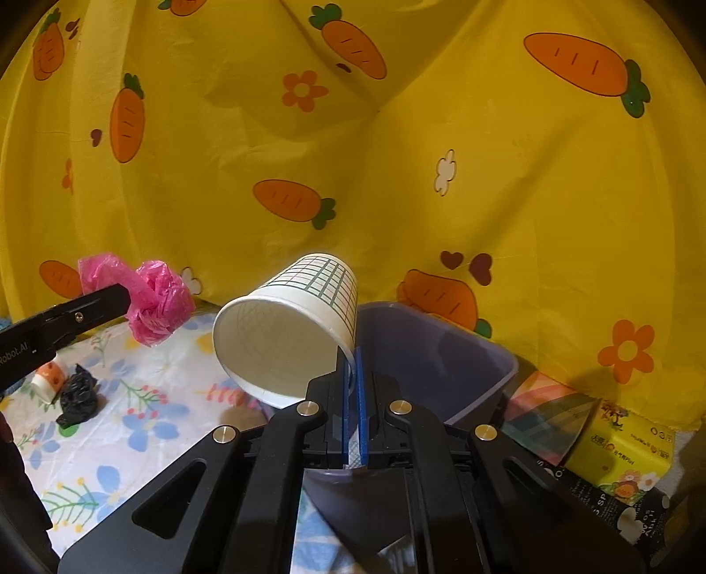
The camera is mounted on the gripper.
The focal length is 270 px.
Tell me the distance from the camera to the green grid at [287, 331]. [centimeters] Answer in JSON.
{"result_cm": 15}
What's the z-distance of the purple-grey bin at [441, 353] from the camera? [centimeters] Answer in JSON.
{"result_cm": 33}
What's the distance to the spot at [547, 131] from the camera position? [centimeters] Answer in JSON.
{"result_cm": 21}
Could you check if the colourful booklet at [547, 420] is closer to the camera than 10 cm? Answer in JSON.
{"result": false}
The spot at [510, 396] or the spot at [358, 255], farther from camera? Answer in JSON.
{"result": "spot at [358, 255]"}
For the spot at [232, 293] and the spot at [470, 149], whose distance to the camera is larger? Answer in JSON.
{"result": "spot at [232, 293]"}
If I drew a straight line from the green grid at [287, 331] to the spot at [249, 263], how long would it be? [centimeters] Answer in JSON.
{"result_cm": 41}
